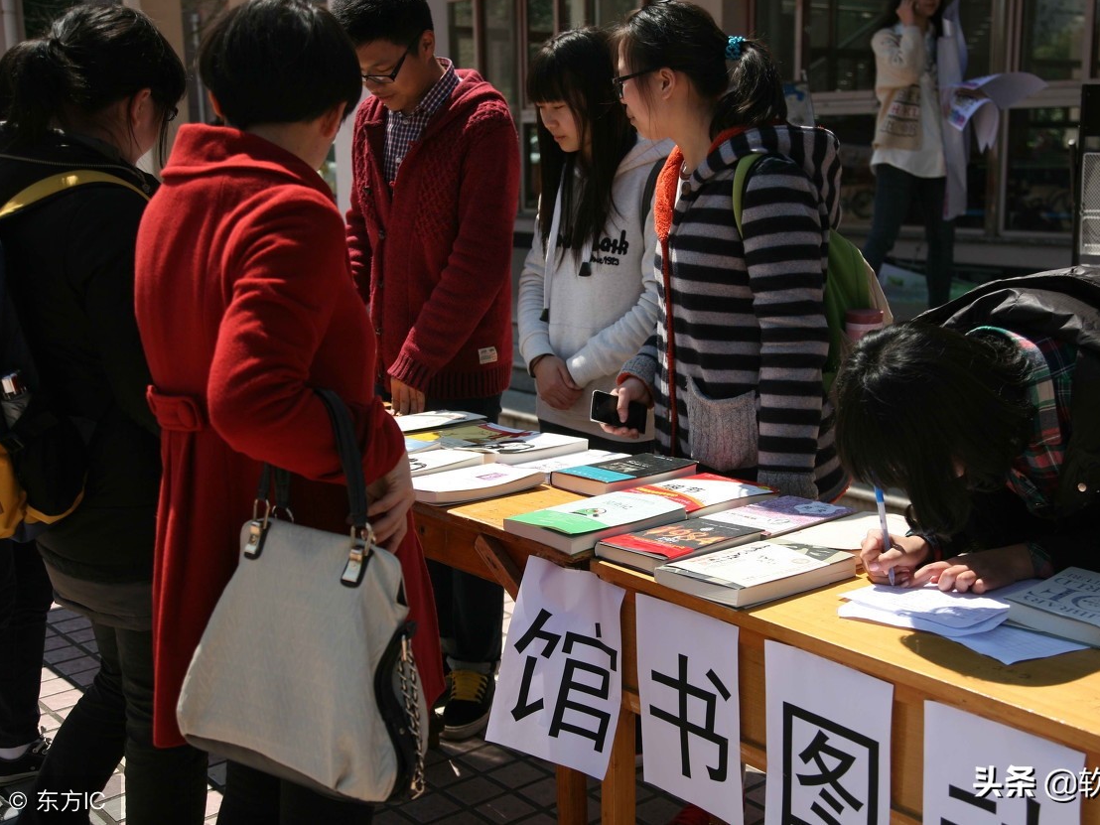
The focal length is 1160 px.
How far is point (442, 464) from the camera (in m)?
2.639
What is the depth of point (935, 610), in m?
1.769
